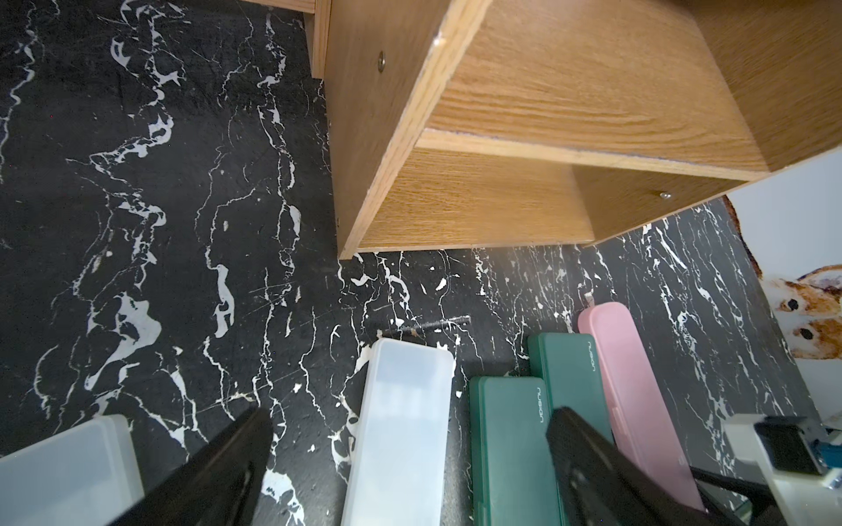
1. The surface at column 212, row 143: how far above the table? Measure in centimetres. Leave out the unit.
0.0
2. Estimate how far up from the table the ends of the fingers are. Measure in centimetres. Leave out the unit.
16.3
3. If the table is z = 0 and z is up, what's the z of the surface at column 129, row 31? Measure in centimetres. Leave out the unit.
0.0
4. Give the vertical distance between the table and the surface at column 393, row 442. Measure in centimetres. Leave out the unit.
2.1
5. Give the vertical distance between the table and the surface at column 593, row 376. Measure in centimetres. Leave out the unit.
2.5
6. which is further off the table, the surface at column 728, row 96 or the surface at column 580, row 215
surface at column 728, row 96
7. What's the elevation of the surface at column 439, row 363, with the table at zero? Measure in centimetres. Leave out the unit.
2.7
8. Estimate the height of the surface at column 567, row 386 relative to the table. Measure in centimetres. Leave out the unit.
2.5
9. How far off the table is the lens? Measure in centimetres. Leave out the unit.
26.3
